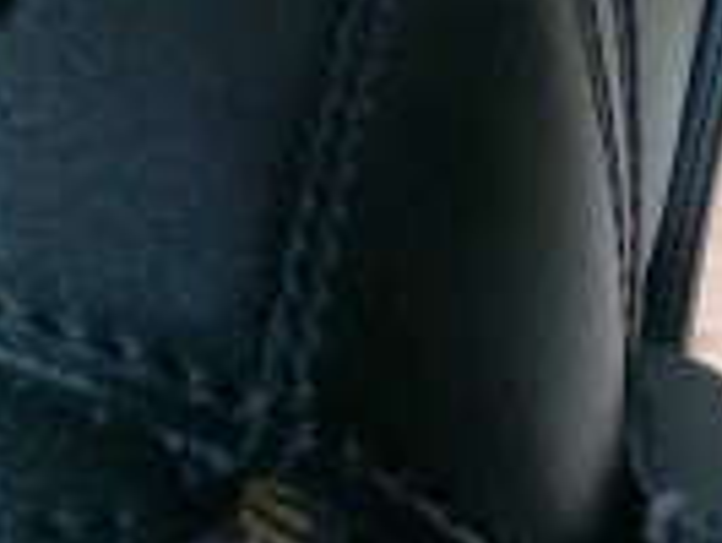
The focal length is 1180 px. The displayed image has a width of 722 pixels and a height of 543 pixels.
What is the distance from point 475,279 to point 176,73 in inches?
0.91

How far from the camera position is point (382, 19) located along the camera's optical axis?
0.075m

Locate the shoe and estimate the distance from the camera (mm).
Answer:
[138,214], 68 mm

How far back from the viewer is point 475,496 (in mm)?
77

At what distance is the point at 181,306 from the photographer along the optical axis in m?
0.068

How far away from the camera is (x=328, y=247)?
71 mm

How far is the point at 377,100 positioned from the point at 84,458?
0.029 meters

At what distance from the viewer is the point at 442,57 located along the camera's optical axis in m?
0.077

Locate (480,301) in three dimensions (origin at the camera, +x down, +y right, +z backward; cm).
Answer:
(0.2, 0.8, -7.8)

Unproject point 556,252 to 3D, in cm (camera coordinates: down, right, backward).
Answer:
(-0.1, 1.4, -8.4)

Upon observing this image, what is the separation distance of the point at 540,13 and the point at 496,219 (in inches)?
0.62

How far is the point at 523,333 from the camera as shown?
0.081 meters

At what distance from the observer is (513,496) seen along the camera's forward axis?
0.079 m

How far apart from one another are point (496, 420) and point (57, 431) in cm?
2.8

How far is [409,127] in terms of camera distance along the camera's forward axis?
75mm
